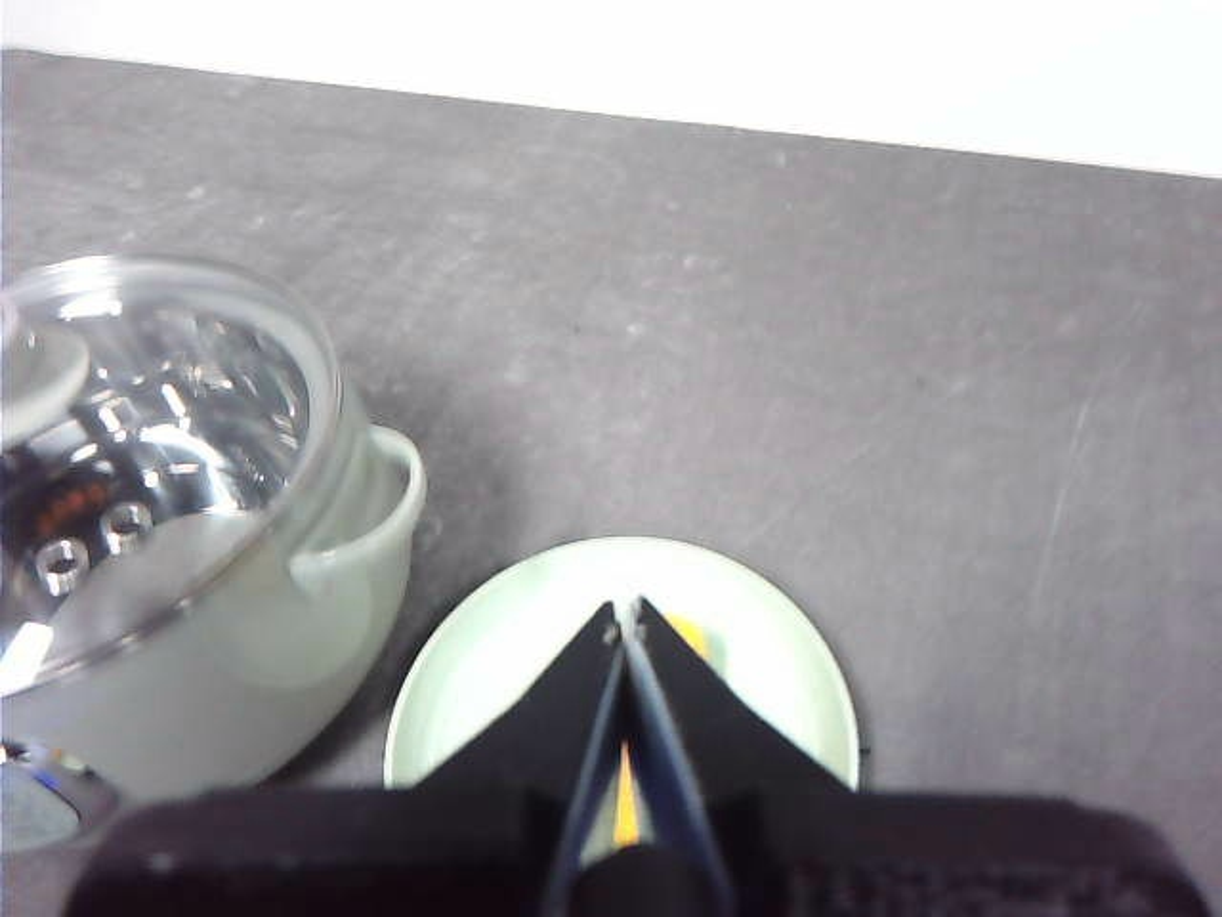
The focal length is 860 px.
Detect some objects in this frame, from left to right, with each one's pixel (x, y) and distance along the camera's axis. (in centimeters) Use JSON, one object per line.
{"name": "silver metal object", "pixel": [60, 566], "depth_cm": 42.9}
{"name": "silver metal object", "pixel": [123, 526], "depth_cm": 45.6}
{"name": "pot with glass lid", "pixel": [205, 530], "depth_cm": 47.5}
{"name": "light green plate", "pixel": [493, 646], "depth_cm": 42.2}

